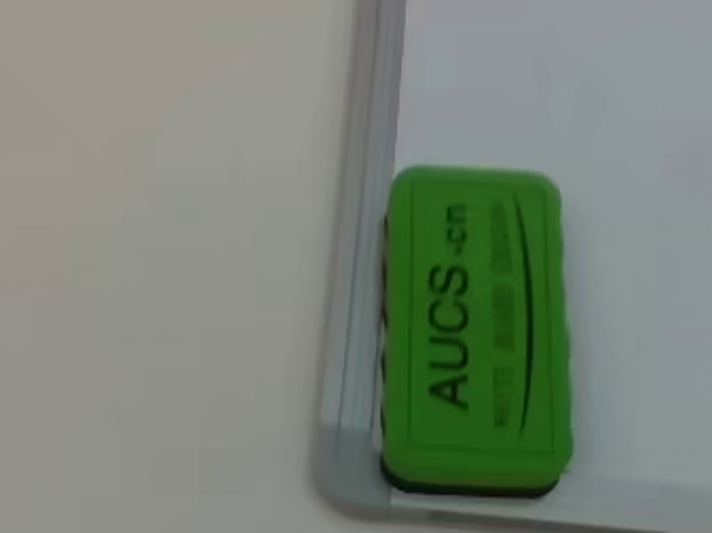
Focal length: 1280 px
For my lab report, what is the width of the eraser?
~0.059 m
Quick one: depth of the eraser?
~0.403 m
